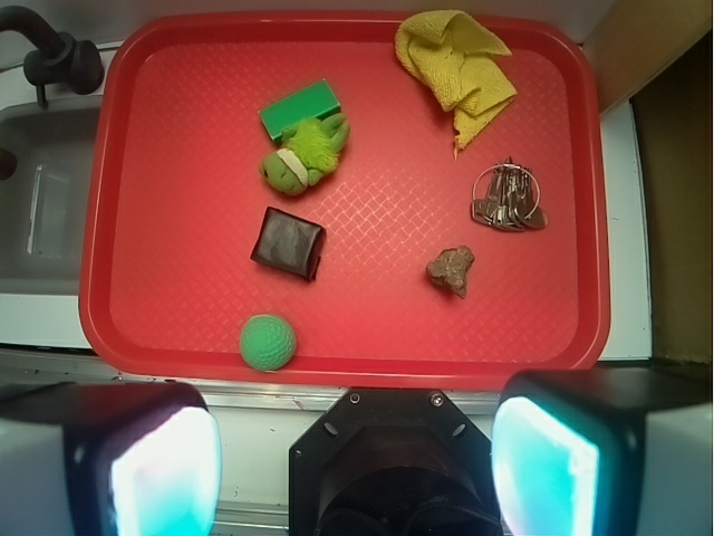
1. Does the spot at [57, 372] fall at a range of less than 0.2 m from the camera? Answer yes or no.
no
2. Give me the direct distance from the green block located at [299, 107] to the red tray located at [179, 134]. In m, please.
approx. 0.106 m
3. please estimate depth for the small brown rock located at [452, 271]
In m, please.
approx. 0.274 m
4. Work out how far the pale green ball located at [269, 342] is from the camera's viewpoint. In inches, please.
approx. 10.2 in
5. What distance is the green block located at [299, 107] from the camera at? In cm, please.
approx. 28.7 cm
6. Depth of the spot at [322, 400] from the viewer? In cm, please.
approx. 28.8 cm
